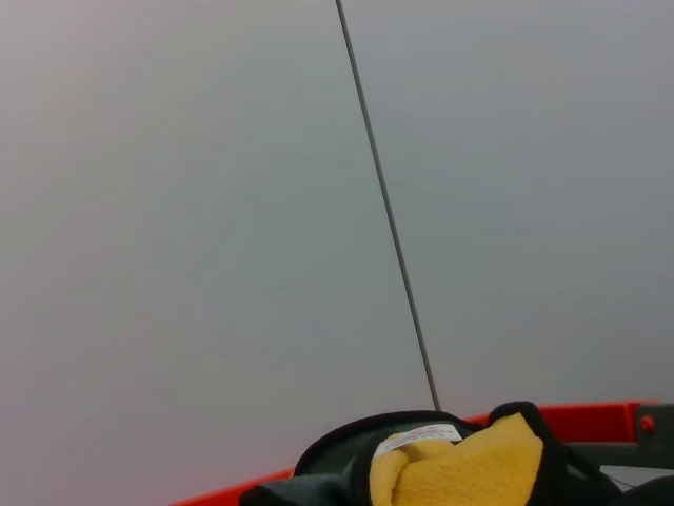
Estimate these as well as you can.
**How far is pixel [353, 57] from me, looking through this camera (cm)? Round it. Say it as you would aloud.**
Fifty-six centimetres

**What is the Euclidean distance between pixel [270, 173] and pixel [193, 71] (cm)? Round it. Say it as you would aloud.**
Ten centimetres

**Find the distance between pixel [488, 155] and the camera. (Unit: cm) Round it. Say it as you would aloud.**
Fifty-seven centimetres

